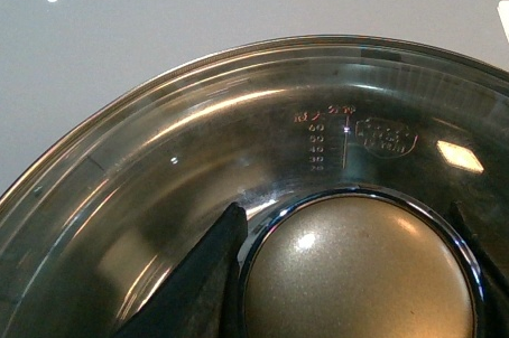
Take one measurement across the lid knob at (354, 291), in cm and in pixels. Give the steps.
True span ~ 3.8 cm
Edges: (244, 291), (469, 291)
Span in the image = 469 - 244 = 225 px
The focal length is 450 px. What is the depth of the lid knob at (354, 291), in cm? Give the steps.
Depth = focal length * true span / span in the image = 450 * 3.8 / 225 = 7.6 cm
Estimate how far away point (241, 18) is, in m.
0.434
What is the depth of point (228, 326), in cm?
7.4
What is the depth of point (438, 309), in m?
0.074
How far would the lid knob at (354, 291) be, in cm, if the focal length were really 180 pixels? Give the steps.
Depth = focal length * true span / span in the image = 180 * 3.8 / 225 = 3.0 cm
